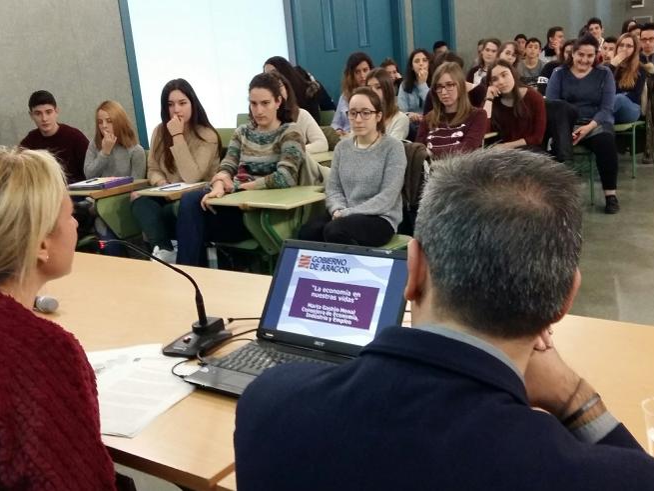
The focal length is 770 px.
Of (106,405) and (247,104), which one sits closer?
(106,405)

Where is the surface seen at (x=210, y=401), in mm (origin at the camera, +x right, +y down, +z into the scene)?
(-242, 323, 1596)

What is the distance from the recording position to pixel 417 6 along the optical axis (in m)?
9.53

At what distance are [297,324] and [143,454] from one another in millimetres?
497

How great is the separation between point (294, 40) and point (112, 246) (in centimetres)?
424

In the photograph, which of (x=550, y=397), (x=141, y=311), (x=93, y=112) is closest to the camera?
(x=550, y=397)

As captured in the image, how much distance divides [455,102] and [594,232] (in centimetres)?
127

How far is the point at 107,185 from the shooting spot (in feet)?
14.7

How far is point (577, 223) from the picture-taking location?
879 mm

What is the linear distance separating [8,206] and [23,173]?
67mm

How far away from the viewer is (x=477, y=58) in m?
10.3

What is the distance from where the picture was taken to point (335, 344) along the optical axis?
1.69 meters

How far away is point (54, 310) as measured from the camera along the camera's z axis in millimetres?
2243

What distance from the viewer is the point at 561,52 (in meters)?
9.82

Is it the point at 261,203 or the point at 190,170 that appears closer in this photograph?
the point at 261,203

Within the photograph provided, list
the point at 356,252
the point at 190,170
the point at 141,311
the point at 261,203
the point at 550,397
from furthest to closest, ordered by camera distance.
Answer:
the point at 190,170 → the point at 261,203 → the point at 141,311 → the point at 356,252 → the point at 550,397

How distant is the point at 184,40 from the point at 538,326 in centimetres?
664

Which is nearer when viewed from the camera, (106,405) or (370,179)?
(106,405)

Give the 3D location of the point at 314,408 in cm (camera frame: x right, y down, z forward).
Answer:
(-1, 17, 83)

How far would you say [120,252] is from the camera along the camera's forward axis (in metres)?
4.48

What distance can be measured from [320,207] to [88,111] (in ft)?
10.4

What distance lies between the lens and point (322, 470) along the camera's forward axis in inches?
31.4

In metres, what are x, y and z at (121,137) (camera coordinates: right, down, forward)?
(-1.33, -0.70, 4.98)
